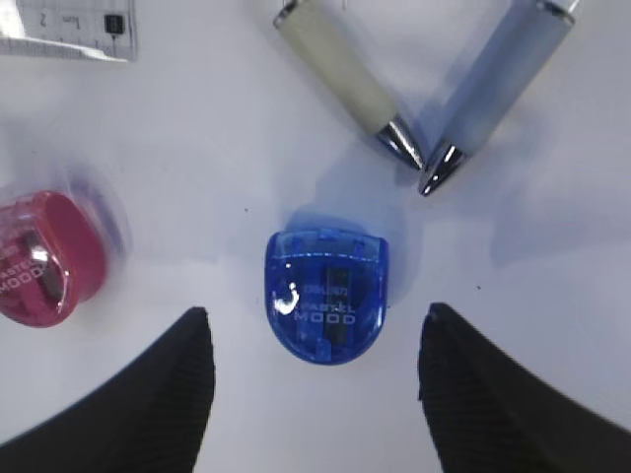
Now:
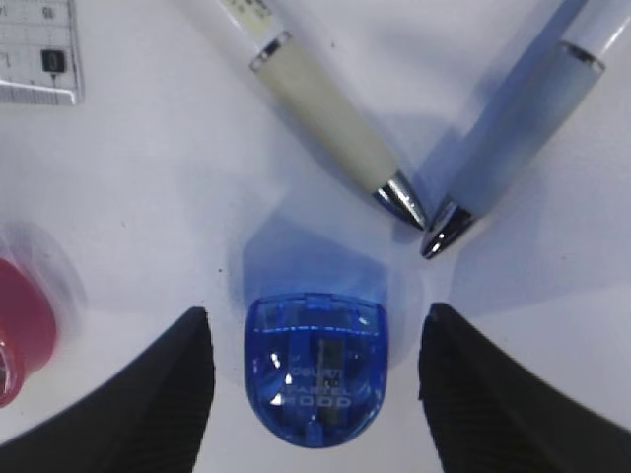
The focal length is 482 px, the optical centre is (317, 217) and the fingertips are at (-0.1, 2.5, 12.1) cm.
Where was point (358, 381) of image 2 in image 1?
[362, 305]
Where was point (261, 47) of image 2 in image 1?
[283, 6]
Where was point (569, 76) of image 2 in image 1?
[544, 27]
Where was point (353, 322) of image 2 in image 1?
[358, 250]
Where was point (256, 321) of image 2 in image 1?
[275, 249]
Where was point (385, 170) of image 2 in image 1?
[386, 112]
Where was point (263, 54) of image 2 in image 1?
[284, 11]
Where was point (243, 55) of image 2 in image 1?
[269, 15]
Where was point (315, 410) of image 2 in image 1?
[324, 326]
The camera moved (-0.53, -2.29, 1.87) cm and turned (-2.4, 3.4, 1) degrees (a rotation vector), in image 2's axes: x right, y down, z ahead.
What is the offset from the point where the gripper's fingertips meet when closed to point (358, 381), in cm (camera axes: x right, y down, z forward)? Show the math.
In image 1: (362, 305)
Lens distortion: small
With the camera's turn undone = (362, 305) rotated by (2.4, -3.4, -1) degrees = (334, 283)
Disparity in y = 283 − 381 = -98 px
Pixels from centre = 283 − 217 = 66 px
Depth = (focal length × move down − pixels from centre × move ahead) / disparity = (482 × (-2.29) − 66 × 1.87) / (-98) = (-1103.78 − 123.42) / (-98) = -1227.2 / (-98) = 12.5 cm
Right of the camera = (x − centre x) × depth / focal length = (358 − 317) × 12.5 / 482 = 1.1 cm
Down from the camera = (y − centre y) × depth / focal length = (381 − 217) × 12.5 / 482 = 4.3 cm
Offset = (right, down, depth) − fingertips = (1.1, 4.3, 12.5) − (-0.1, 2.5, 12.1) = (1.2, 1.8, 0.4) cm
Is that point where the fingertips would close? maybe
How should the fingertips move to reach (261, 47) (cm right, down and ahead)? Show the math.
In image 1: (283, 6)
Lens distortion: small
With the camera's turn undone = (283, 6) rotated by (2.4, -3.4, -1) degrees = (249, -19)
Disparity in y = -19 − 47 = -66 px
Pixels from centre = -19 − 217 = -236 px
Depth = (focal length × move down − pixels from centre × move ahead) / disparity = (482 × (-2.29) − (-236) × 1.87) / (-66) = (-1103.78 − (-441.32)) / (-66) = -662.46 / (-66) = 10.0 cm
Right of the camera = (x − centre x) × depth / focal length = (261 − 317) × 10.0 / 482 = -1.2 cm
Down from the camera = (y − centre y) × depth / focal length = (47 − 217) × 10.0 / 482 = -3.5 cm
Offset = (right, down, depth) − fingertips = (-1.2, -3.5, 10.0) − (-0.1, 2.5, 12.1) = (-1.1, -6.0, -2.1) cm
Is that point where the fingertips would close? no
